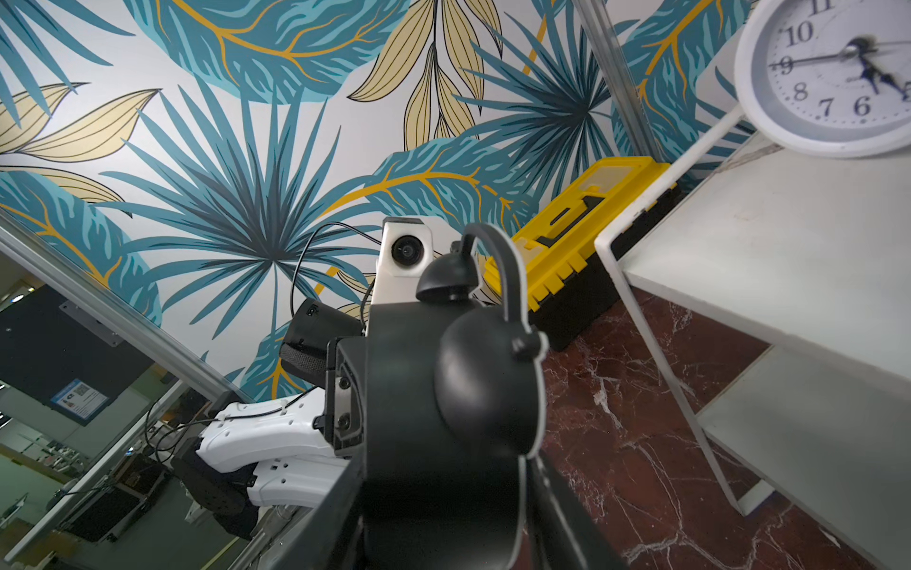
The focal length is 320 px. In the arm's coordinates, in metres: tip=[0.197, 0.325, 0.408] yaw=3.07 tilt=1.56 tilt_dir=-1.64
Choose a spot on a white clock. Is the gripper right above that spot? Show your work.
White clock: at (823, 54)
Where the gripper would land: (449, 463)
Offset right in the image ≈ 0.193 m
Offset up in the image ≈ 0.104 m
Image right, in the arm's axes = (cos(yaw), sin(yaw)) = (cos(3.07), sin(3.07)) = (-0.997, 0.072)
Image up, in the arm's axes = (-sin(yaw), cos(yaw)) = (-0.072, -0.997)
Move = offset right × image right + offset up × image up = 0.193 × (-0.997, 0.072) + 0.104 × (-0.072, -0.997) = (-0.200, -0.090) m
Target = tip + move = (0.197, 0.325) + (-0.200, -0.090) = (-0.003, 0.235) m
Distance to move = √((-0.200)² + (-0.090)²) = 0.219 m
Lined up (within 0.02 m)? 0.219 ≥ 0.02, so no
